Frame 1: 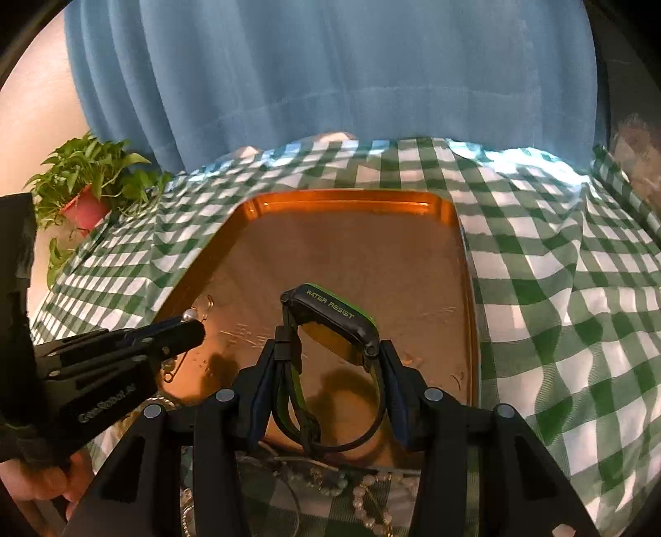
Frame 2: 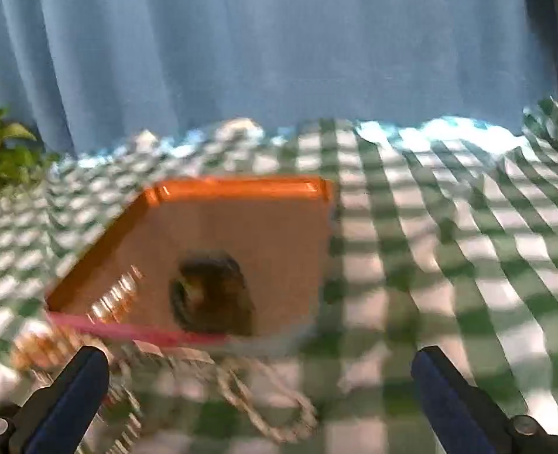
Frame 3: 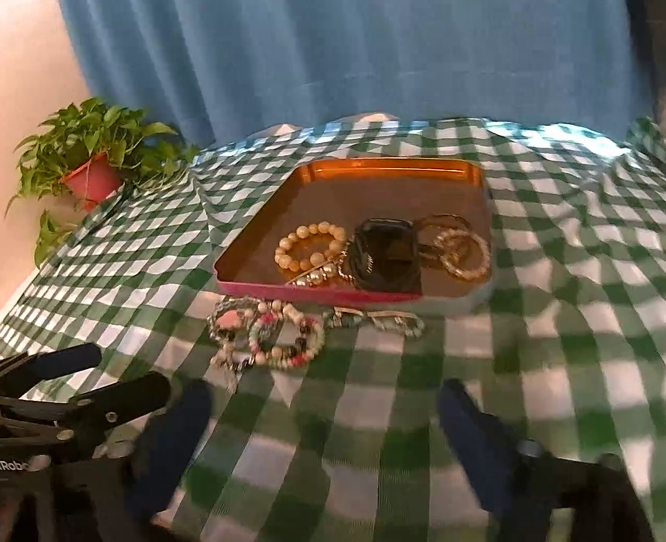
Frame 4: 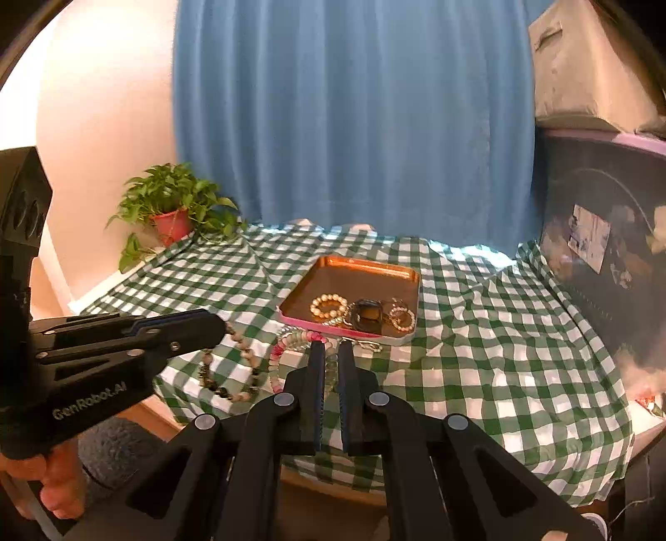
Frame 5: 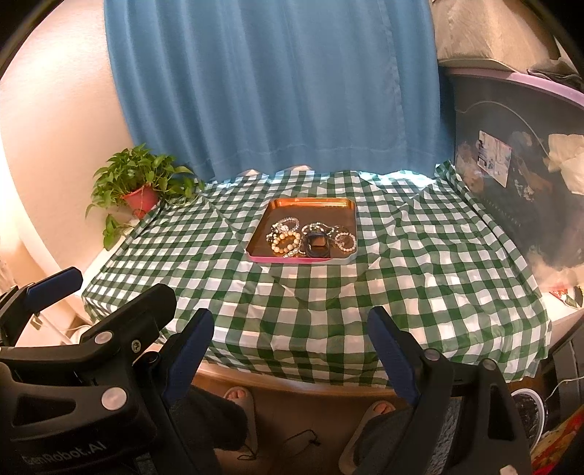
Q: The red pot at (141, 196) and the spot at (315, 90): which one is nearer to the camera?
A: spot at (315, 90)
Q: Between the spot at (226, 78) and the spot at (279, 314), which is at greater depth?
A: spot at (226, 78)
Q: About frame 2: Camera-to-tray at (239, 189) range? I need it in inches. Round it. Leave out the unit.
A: 17
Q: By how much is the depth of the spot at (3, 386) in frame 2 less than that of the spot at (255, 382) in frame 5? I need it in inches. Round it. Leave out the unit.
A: 19
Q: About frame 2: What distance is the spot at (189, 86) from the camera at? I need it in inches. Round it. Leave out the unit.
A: 24
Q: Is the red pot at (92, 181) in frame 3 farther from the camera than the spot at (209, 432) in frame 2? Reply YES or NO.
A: YES
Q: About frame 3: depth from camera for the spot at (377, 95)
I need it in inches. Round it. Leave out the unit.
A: 22
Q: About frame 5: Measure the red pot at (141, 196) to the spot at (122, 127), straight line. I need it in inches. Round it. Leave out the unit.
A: 16
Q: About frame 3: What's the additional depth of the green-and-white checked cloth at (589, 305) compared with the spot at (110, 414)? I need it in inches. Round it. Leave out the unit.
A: 3
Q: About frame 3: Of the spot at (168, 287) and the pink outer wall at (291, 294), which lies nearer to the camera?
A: pink outer wall at (291, 294)
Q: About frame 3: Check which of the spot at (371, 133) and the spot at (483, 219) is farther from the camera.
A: spot at (371, 133)
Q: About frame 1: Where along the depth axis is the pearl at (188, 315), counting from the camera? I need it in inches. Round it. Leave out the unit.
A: 6
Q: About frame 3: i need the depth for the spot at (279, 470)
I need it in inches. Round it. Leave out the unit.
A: 6
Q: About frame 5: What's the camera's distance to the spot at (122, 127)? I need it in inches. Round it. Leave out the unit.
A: 27
